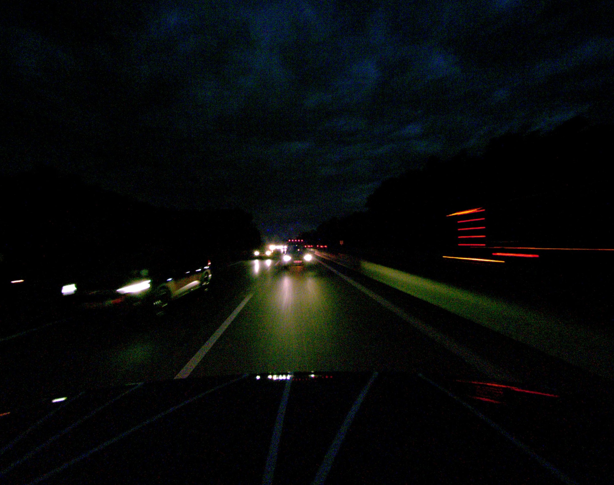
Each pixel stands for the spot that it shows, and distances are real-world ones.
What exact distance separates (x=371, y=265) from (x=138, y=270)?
8921mm

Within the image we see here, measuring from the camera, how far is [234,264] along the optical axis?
2131 centimetres

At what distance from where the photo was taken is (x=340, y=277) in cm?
1217

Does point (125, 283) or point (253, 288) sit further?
point (253, 288)

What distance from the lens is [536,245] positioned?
14.2 metres

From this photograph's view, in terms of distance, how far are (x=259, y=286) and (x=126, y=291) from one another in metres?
5.47

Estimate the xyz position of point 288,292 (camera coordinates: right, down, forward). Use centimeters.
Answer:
(-67, 174, 869)

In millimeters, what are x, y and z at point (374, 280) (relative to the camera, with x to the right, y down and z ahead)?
(2714, 1546, 10329)

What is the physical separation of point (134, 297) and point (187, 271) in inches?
77.8

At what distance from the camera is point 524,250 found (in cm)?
1497

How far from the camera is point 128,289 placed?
4764mm

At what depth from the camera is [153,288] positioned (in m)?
5.08

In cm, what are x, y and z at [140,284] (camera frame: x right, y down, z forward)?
(-346, 88, 497)

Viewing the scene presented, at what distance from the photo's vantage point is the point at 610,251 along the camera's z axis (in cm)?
1106

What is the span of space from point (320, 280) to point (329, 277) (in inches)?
49.3

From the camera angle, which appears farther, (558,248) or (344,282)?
(558,248)

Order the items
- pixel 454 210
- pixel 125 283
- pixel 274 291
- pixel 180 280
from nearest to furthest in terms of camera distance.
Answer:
pixel 125 283 < pixel 180 280 < pixel 274 291 < pixel 454 210

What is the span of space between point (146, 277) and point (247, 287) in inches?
186

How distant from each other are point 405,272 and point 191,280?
646 cm

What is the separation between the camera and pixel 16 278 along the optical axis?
8309mm

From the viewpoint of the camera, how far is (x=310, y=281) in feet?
36.3

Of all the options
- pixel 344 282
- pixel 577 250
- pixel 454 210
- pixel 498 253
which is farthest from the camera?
pixel 454 210

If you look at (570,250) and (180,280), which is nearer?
(180,280)
